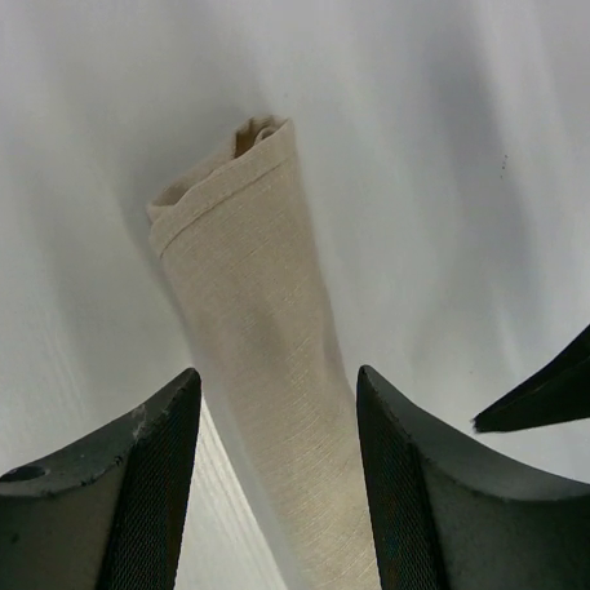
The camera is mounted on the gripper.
* **the napkin at x=247, y=296 forward distance from tips along the tool axis:** 4.1 cm.
* **left/right shift for the napkin at x=247, y=296:** Left: 1.0 cm.
